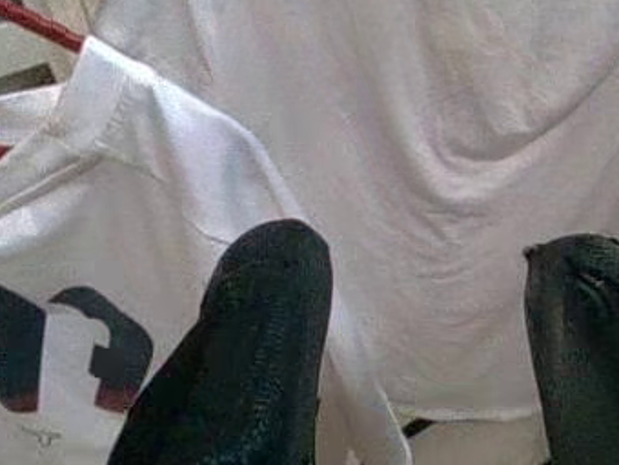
distance camera to the spot at x=68, y=101: 28.1 cm
deeper object, the spot at x=144, y=33 vs the spot at x=255, y=205: the spot at x=144, y=33
the spot at x=472, y=232 distance from viewpoint: 54.2 cm
sensor-to-spot at x=601, y=13 distance: 42.8 cm
distance camera to the spot at x=297, y=230: 9.8 cm
depth reading for the spot at x=605, y=298: 7.7 cm
